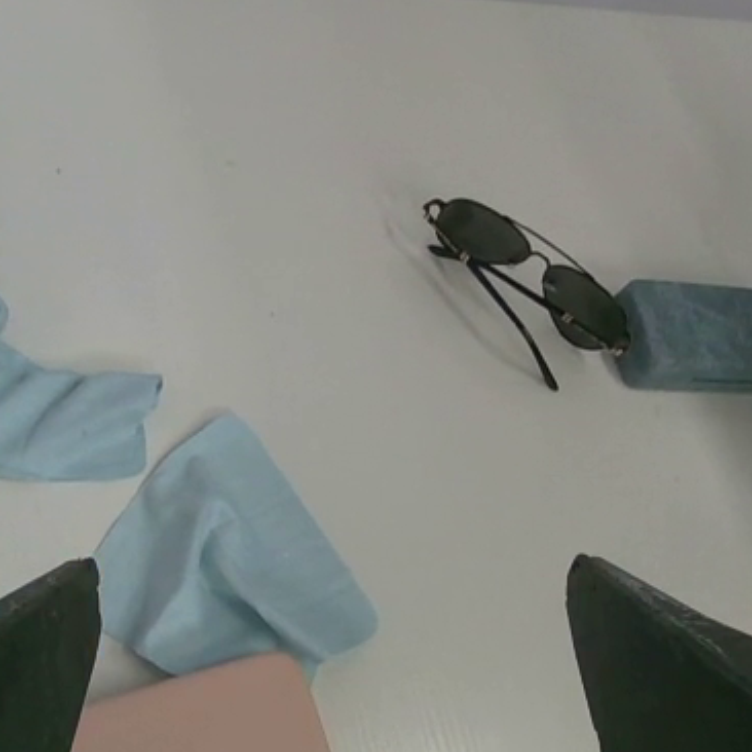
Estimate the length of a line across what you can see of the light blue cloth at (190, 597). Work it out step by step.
Real size ≈ 11.3 cm
Opposite edges: (124, 644), (310, 516)
Size in pixels = sqrt((310 - 124)^2 + (644 - 516)^2) = 226 px
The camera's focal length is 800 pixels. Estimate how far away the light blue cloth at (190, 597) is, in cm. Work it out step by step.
Distance from the camera = focal length * real size / size in pixels = 800 * 11.3 / 226 = 40.0 cm
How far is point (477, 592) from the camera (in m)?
0.427
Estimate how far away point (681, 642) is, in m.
0.100
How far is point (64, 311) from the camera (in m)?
0.427
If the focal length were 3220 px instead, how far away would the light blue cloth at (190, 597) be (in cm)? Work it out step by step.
Distance from the camera = focal length * real size / size in pixels = 3220 * 11.3 / 226 = 161.0 cm
